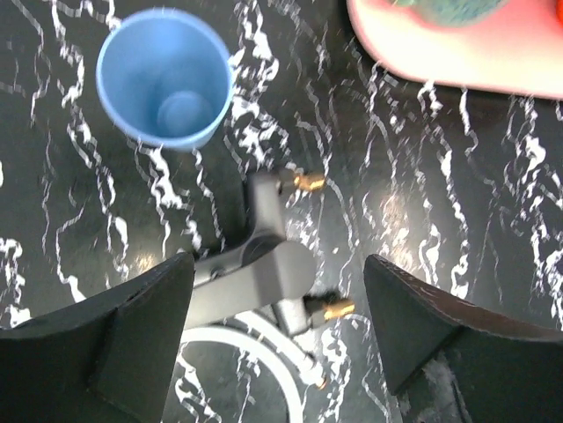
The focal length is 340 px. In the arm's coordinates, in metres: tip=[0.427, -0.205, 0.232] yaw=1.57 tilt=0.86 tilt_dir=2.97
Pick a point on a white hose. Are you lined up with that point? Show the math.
White hose: pixel (208, 334)
Where the gripper would land if lowered vertically: (240, 227)
Offset right in the picture ≈ -0.035 m
Offset up in the picture ≈ -0.110 m
Picture right, in the arm's axes = (cos(yaw), sin(yaw)) = (cos(1.57), sin(1.57)) = (0.001, 1.000)
Picture up, in the arm's axes = (-sin(yaw), cos(yaw)) = (-1.000, 0.001)
Move = offset right * picture right + offset up * picture up = -0.035 * (0.001, 1.000) + (-0.110) * (-1.000, 0.001) = (0.110, -0.035) m
Goal = tip + move = (0.427, -0.205) + (0.110, -0.035) = (0.537, -0.240) m
Distance to move = sqrt(0.110^2 + (-0.035)^2) = 0.115 m
Lined up (within 0.02 m)? 0.115 >= 0.02, so no
